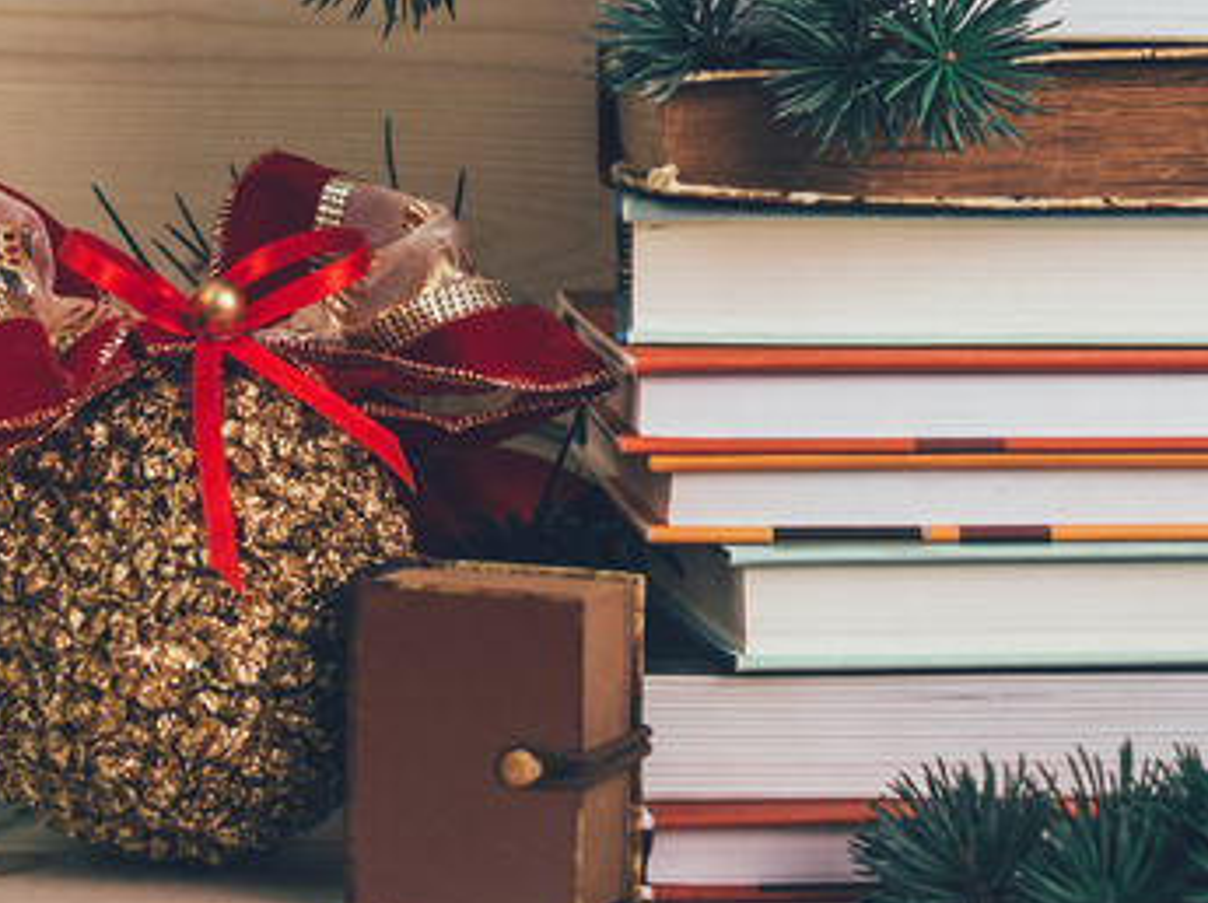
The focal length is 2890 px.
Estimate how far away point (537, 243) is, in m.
0.65
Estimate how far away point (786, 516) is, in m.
0.49
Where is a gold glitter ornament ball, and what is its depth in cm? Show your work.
Location: (159, 624)
Edge pixels: (71, 838), (264, 386)
Apparent size = sqrt((264 - 71)^2 + (838 - 386)^2) = 491 px
Physical size: about 8.3 cm
Distance = focal length * physical size / apparent size = 2890 * 8.3 / 491 = 48.9 cm
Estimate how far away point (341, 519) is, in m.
0.50
